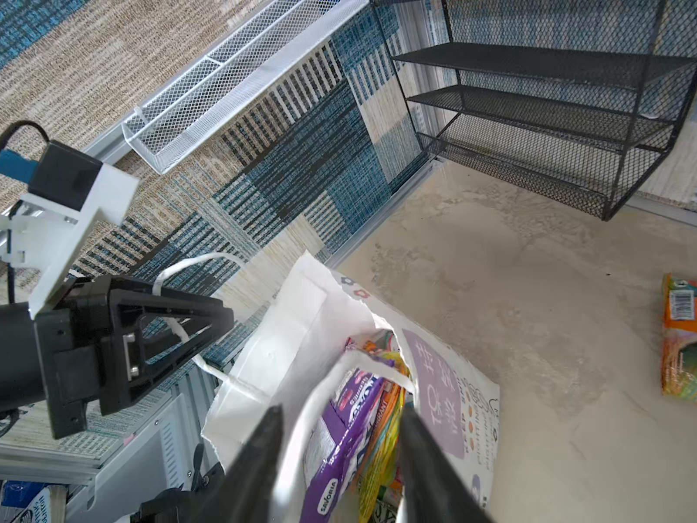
pixel (156,127) camera depth (centimetres):
38.2
nearest pick (pixel (130,451), pixel (309,39)):
pixel (309,39)
camera depth of pixel (312,415) (centimetres):
9.9
Euclidean distance pixel (312,415) to pixel (223,34) (centimetres):
50.2
point-to-point distance pixel (383,76)–pixel (156,127) (centimetres):
42.2
Euclidean pixel (224,112)–pixel (130,451) (centimetres):
65.2
depth of pixel (383,76) (centimetres):
58.5
